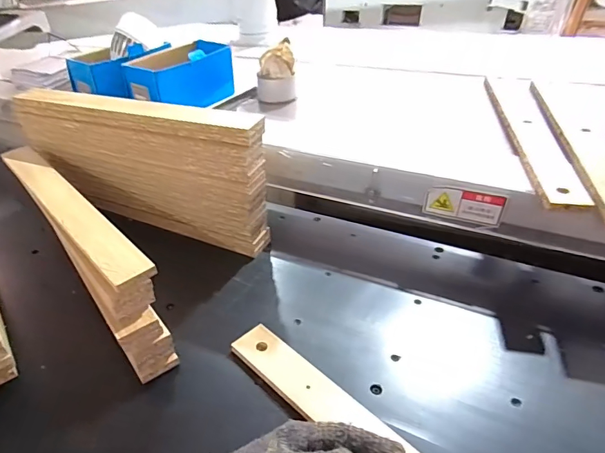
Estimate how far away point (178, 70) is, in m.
0.80
